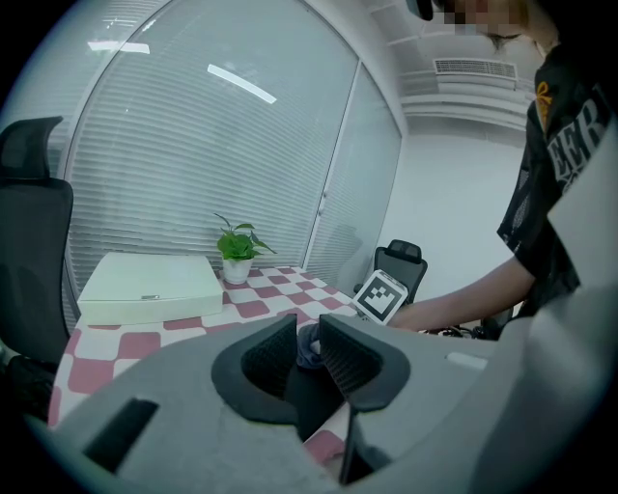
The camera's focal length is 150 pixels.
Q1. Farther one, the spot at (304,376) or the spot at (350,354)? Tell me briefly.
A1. The spot at (304,376), by depth.

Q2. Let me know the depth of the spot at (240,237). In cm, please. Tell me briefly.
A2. Depth: 47.0 centimetres.

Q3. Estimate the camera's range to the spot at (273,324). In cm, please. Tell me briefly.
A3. Close to 9.0 centimetres.

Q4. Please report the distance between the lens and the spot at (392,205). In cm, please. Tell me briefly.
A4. 154.6 centimetres, roughly.

